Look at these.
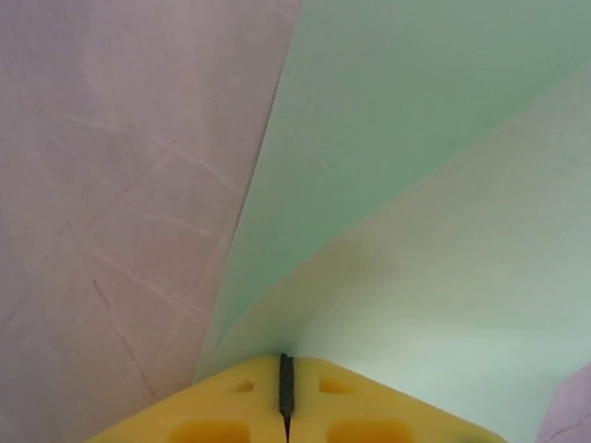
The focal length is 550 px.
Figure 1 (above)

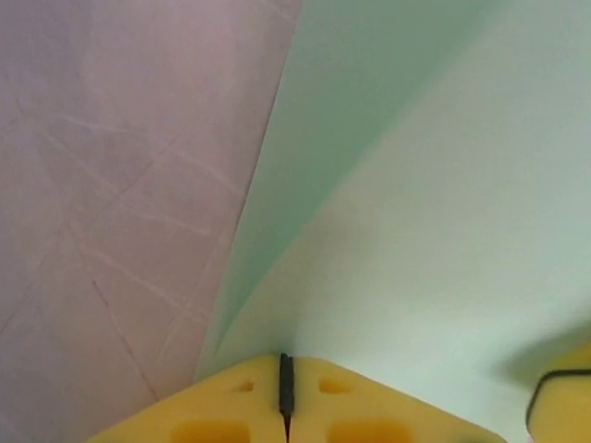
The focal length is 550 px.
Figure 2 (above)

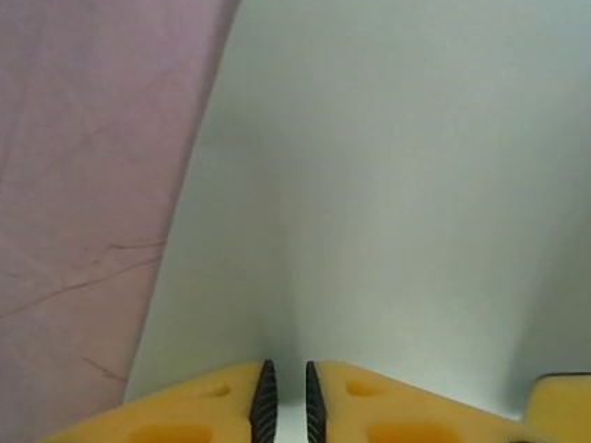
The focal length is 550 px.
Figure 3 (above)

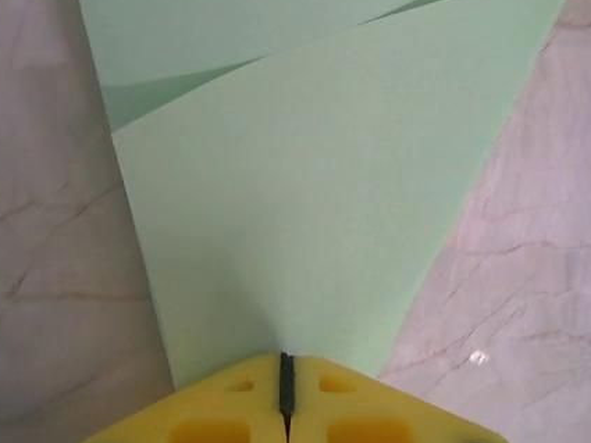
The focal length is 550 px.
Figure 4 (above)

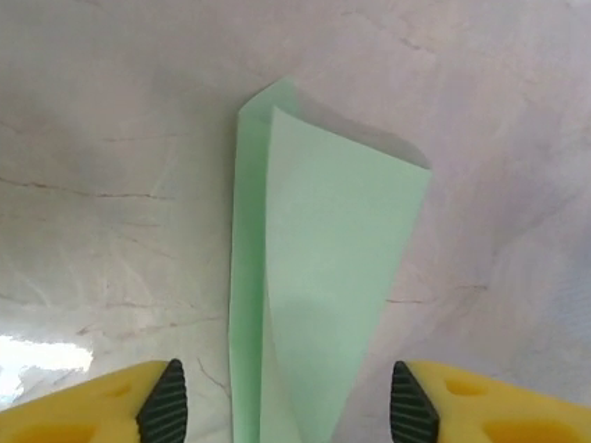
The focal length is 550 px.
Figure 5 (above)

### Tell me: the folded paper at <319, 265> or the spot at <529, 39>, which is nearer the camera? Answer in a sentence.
Between the folded paper at <319, 265> and the spot at <529, 39>, the one that comes first in depth is the folded paper at <319, 265>.

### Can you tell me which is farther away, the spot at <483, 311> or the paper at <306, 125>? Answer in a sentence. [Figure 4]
Comparing how far the spot at <483, 311> and the paper at <306, 125> are from the camera, the farther is the spot at <483, 311>.

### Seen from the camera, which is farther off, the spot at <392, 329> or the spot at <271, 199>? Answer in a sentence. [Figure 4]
Between the spot at <392, 329> and the spot at <271, 199>, the more distant from the lens is the spot at <392, 329>.

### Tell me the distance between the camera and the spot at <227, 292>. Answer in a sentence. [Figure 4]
The spot at <227, 292> sits 0.087 m from the camera.

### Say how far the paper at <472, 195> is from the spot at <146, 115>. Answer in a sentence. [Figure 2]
Measured in 3D, the distance from the paper at <472, 195> to the spot at <146, 115> is 0.065 m.

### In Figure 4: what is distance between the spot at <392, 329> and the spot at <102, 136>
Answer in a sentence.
The spot at <392, 329> and the spot at <102, 136> sit about 0.066 m from each other.

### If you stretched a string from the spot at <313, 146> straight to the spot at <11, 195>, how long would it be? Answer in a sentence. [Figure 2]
The straight-line distance between the spot at <313, 146> and the spot at <11, 195> is 0.042 m.

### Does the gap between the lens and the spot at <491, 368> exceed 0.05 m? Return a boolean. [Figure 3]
True

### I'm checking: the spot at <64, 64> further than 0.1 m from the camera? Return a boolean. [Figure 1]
False

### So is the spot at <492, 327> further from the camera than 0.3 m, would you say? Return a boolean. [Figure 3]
False

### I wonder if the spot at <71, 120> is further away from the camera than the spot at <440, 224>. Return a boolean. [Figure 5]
False

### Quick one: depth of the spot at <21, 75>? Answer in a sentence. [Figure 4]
The spot at <21, 75> lies at roughly 0.065 m from the camera.

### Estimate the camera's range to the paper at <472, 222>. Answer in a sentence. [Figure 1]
The image puts the paper at <472, 222> at a depth of 0.104 m.

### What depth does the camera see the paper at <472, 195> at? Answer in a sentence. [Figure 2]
The paper at <472, 195> is at a depth of 0.106 m.

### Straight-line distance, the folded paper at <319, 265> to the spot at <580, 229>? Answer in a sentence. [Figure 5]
The distance separating the folded paper at <319, 265> and the spot at <580, 229> is roughly 0.186 m.

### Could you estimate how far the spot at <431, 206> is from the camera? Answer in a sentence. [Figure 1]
The distance from the camera to the spot at <431, 206> is 0.097 m.

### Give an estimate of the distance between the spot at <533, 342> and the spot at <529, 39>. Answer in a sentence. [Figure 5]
The vector from the spot at <533, 342> to the spot at <529, 39> has a length of 0.176 m.

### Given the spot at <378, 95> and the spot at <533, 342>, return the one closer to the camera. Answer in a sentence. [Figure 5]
Of the two, the spot at <378, 95> and the spot at <533, 342>, the one nearest the camera is the spot at <378, 95>.

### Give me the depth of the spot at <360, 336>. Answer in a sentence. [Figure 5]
The spot at <360, 336> lies at roughly 0.188 m from the camera.

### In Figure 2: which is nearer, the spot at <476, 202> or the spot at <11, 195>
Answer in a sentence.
From the camera's viewpoint, the closer of the spot at <476, 202> and the spot at <11, 195> is the spot at <11, 195>.

